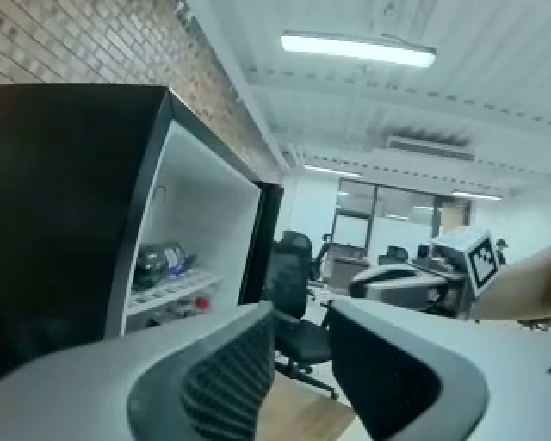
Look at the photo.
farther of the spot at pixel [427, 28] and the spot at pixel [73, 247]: The spot at pixel [427, 28].
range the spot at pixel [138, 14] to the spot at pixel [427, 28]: 227.2 centimeters.
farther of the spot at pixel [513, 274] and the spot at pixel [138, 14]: The spot at pixel [138, 14].
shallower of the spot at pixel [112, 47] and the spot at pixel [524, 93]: The spot at pixel [112, 47].
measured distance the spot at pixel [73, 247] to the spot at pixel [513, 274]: 49.5 centimeters.
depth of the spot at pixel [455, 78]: 217.9 centimeters.
